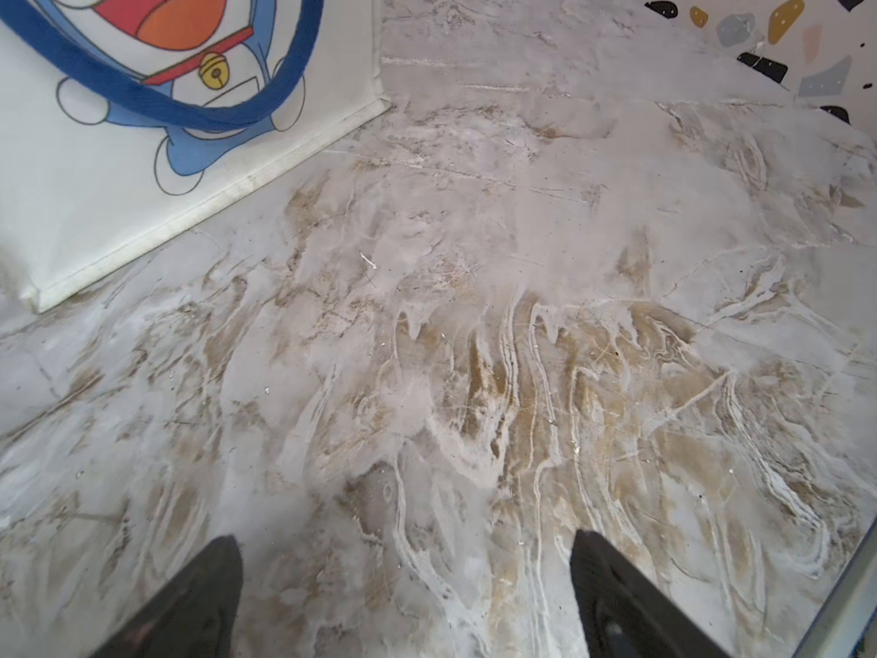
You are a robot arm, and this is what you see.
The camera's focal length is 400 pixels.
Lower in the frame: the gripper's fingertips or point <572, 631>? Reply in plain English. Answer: Point <572, 631> is lower in the frame.
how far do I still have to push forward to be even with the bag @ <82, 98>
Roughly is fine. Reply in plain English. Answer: The along-axis distance from the fingertips to the bag @ <82, 98> works out to 7 in.
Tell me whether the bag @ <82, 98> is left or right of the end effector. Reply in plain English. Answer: The bag @ <82, 98> lies to the gripper's left.
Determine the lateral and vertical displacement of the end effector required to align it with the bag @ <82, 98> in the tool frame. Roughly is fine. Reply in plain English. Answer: To center the bag @ <82, 98> on the tool axis, the gripper moves 7 in left and 4 in up.
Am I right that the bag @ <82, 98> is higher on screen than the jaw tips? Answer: Yes.
